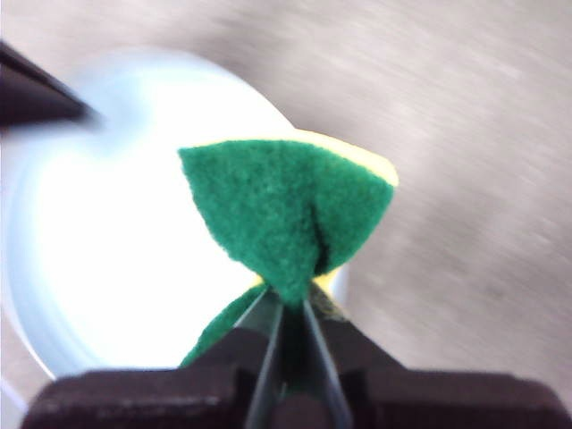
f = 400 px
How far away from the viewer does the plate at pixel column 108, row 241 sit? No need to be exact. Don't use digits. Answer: Twenty-seven centimetres.
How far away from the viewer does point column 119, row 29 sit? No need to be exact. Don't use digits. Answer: Thirty-eight centimetres.
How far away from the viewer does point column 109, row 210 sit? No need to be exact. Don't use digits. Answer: Twenty-seven centimetres.
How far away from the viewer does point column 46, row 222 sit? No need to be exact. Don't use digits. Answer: Twenty-eight centimetres.
